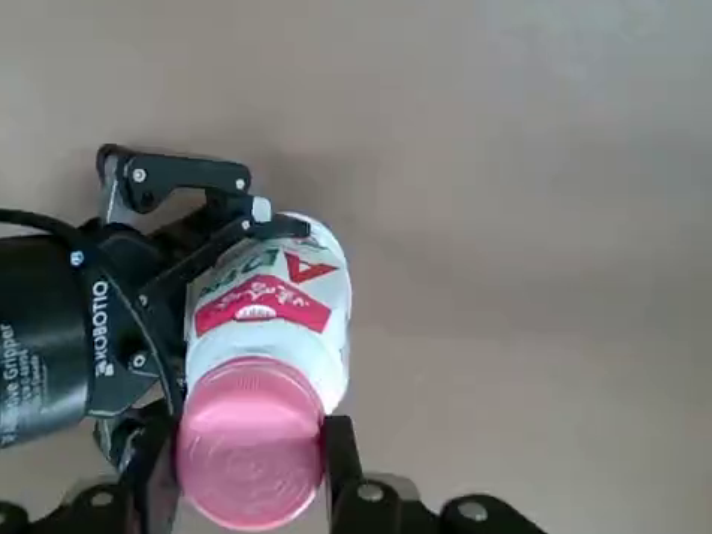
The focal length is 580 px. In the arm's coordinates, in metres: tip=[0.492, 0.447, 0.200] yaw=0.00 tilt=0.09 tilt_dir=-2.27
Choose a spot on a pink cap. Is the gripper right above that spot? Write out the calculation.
Pink cap: pixel (250, 462)
Where the gripper would land: (254, 438)
Offset right in the picture ≈ 0.000 m
Offset up in the picture ≈ -0.001 m
Picture right, in the arm's axes = (cos(yaw), sin(yaw)) = (cos(0.00), sin(0.00)) = (1.000, 0.000)
Picture up, in the arm's axes = (-sin(yaw), cos(yaw)) = (0.000, 1.000)
Move = offset right × picture right + offset up × picture up = 0.000 × (1.000, 0.000) + (-0.001) × (0.000, 1.000) = (0.000, -0.001) m
New position = tip + move = (0.492, 0.447) + (0.000, -0.001) = (0.492, 0.446) m
Length of the move = √(0.000² + (-0.001)²) = 0.001 m
Lined up (within 0.02 m)? 0.001 < 0.02, so yes
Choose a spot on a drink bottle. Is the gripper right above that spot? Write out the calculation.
Drink bottle: pixel (271, 295)
Where the gripper would land: (254, 438)
Offset right in the picture ≈ 0.001 m
Offset up in the picture ≈ 0.026 m
Picture right, in the arm's axes = (cos(yaw), sin(yaw)) = (cos(0.00), sin(0.00)) = (1.000, 0.000)
Picture up, in the arm's axes = (-sin(yaw), cos(yaw)) = (0.000, 1.000)
Move = offset right × picture right + offset up × picture up = 0.001 × (1.000, 0.000) + 0.026 × (0.000, 1.000) = (0.001, 0.026) m
New position = tip + move = (0.492, 0.447) + (0.001, 0.026) = (0.493, 0.473) m
Length of the move = √(0.001² + 0.026²) = 0.026 m
Lined up (within 0.02 m)? 0.026 ≥ 0.02, so no
